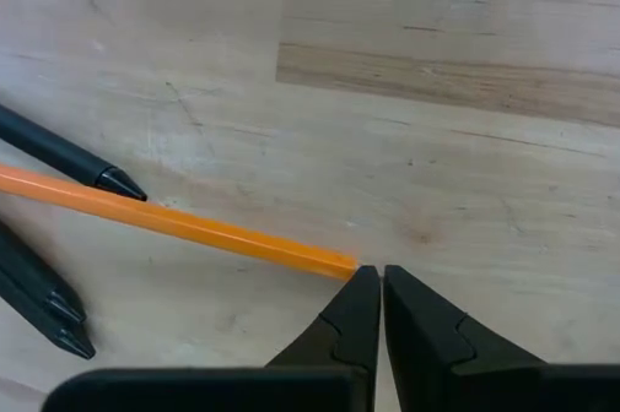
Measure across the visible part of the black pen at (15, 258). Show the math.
Physical size ≈ 1.1 cm
Opposite edges: (5, 270), (27, 246)
Size in the image = √((27 - 5)² + (270 - 246)²) = 33 px
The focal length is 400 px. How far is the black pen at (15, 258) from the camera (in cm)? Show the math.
Depth = focal length × physical size / size in the image = 400 × 1.1 / 33 = 13.3 cm
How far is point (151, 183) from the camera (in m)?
0.124
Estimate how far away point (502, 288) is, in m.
0.104
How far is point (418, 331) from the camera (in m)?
0.072
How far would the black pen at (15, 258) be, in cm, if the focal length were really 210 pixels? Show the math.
Depth = focal length × physical size / size in the image = 210 × 1.1 / 33 = 7.0 cm
